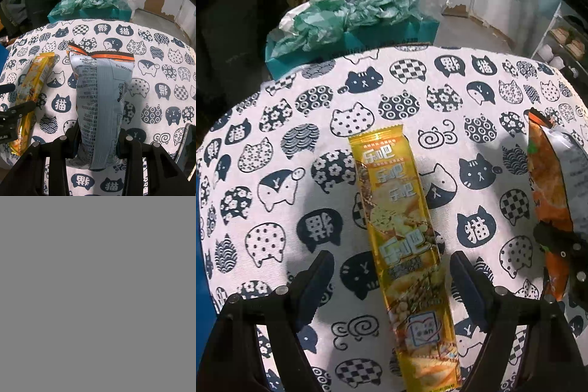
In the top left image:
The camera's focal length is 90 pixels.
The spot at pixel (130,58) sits 8.8 cm from the camera.
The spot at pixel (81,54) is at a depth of 7.9 cm.
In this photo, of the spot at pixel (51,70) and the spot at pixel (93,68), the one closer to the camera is the spot at pixel (93,68).
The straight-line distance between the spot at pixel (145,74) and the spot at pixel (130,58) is 8.7 cm.
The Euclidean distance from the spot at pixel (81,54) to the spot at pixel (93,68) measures 2.3 cm.
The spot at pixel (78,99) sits 7.3 cm from the camera.
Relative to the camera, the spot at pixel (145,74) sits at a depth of 15.6 cm.
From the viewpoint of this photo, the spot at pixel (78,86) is 7.4 cm away.
